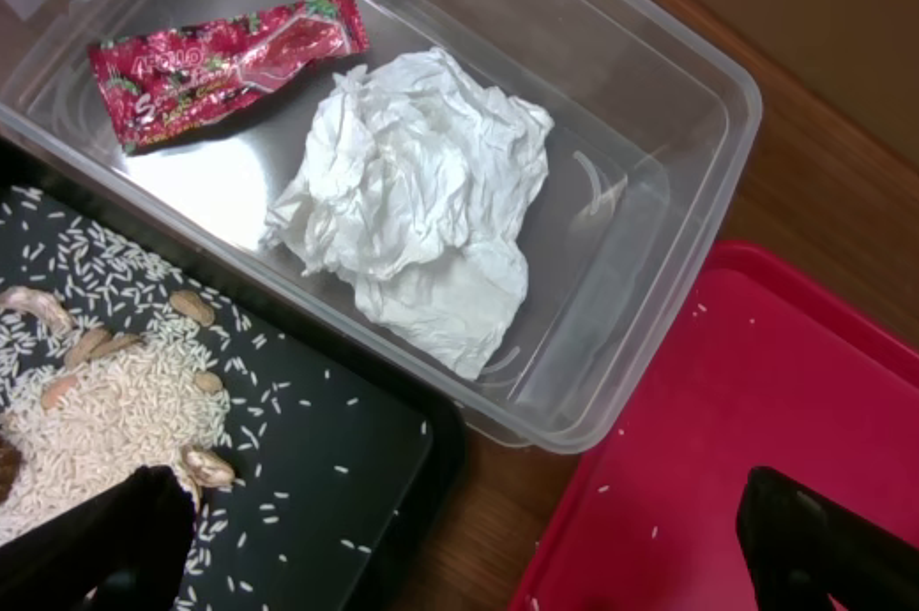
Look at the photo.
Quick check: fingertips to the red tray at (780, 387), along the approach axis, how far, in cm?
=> I'd say 21.1 cm.
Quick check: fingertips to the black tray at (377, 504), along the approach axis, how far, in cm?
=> I'd say 14.0 cm.
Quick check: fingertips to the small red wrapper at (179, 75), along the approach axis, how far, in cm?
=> I'd say 23.7 cm.
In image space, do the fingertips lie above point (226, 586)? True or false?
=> True.
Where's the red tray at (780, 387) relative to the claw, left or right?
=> Right, I think.
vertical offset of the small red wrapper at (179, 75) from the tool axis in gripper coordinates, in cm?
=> You'd move 4.5 cm up.
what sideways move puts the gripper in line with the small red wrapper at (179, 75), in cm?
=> From here, 14.5 cm to the left.
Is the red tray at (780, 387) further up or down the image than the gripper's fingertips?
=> In the image, the red tray at (780, 387) appears further up.
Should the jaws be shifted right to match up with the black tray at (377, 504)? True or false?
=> false
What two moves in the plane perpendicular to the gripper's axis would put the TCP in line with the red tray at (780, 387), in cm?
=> The sideways and vertical offset from the gripper's axis to the red tray at (780, 387) is 18.8 cm to the right and 12.8 cm down.
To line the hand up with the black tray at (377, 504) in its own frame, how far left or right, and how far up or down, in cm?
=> Move 4.4 cm to the left and 14.8 cm down.
